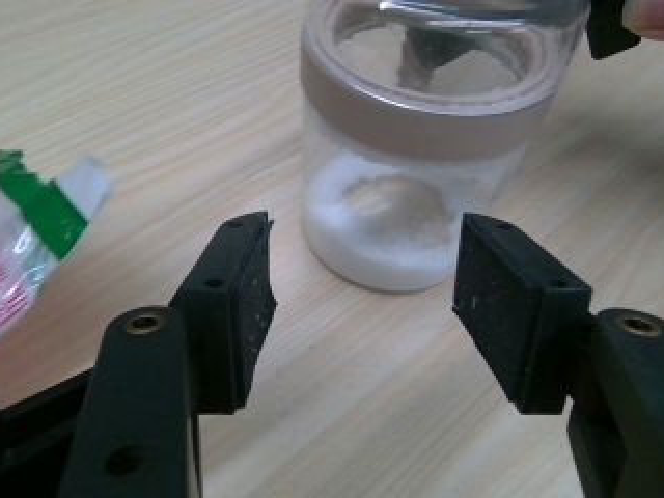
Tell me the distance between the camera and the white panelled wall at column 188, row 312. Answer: I can't tell, because I don't see any white panelled wall.
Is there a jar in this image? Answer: yes
